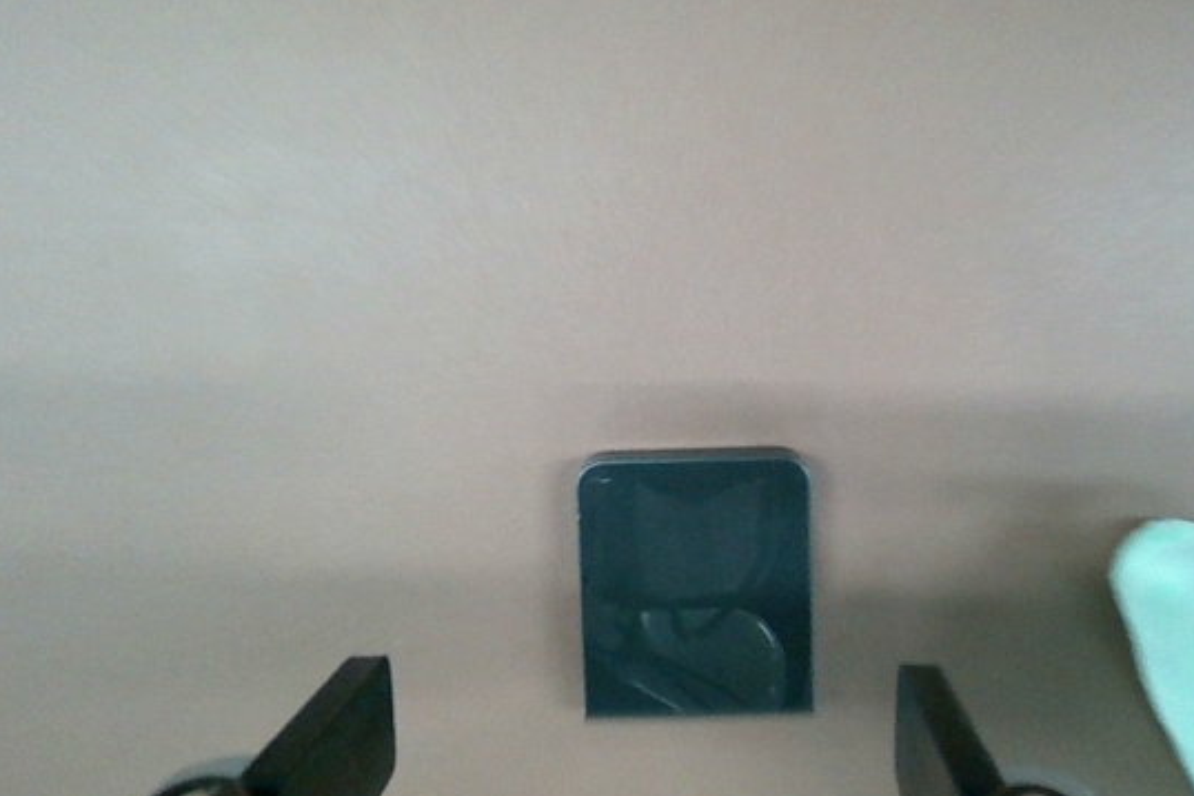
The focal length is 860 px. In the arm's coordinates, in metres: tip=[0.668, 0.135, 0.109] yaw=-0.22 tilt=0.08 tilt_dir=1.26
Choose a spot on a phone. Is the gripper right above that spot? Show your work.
Phone: pixel (697, 582)
Spot straight below the gripper: (670, 543)
Offset right in the picture ≈ 0.009 m
Offset up in the picture ≈ -0.013 m
Picture right, in the arm's axes = (cos(yaw), sin(yaw)) = (cos(-0.22), sin(-0.22)) = (0.976, -0.218)
Picture up, in the arm's axes = (-sin(yaw), cos(yaw)) = (0.218, 0.976)
Move = offset right × picture right + offset up × picture up = 0.009 × (0.976, -0.218) + (-0.013) × (0.218, 0.976) = (0.006, -0.015) m
New position = tip + move = (0.668, 0.135) + (0.006, -0.015) = (0.674, 0.120) m
Distance to move = √(0.006² + (-0.015)²) = 0.016 m
Lined up (within 0.02 m)? 0.016 < 0.02, so yes
